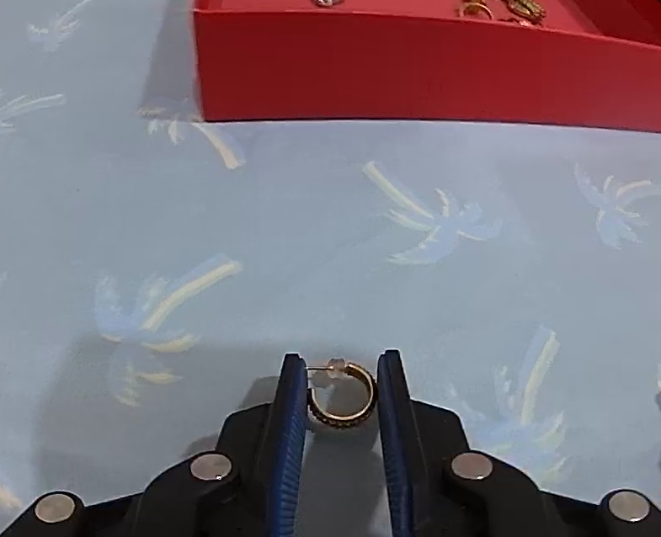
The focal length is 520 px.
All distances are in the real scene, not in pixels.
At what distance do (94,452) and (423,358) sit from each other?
0.304 feet

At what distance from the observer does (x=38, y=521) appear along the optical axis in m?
0.065

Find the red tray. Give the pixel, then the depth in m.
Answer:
(450,83), 0.189 m

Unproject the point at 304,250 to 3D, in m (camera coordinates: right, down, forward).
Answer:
(-0.008, -0.006, 0.161)

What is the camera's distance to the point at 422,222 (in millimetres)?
172

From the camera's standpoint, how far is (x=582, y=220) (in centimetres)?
18.0

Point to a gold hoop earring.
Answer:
(342, 405)

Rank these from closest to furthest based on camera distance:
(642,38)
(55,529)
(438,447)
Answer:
(55,529) → (438,447) → (642,38)

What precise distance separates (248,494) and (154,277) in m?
0.089

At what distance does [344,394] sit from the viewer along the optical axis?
130 millimetres

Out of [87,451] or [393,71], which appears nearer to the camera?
[87,451]

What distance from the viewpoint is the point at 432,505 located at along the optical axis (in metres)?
0.075

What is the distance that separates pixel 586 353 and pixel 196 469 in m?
0.121

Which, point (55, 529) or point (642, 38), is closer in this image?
point (55, 529)

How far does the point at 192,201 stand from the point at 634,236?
16.6 centimetres

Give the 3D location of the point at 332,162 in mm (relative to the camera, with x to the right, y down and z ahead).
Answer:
(1, -38, 185)

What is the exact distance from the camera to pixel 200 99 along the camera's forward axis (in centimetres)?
20.1

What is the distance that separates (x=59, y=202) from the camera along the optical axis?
164 mm

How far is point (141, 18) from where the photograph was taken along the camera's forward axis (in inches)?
9.49
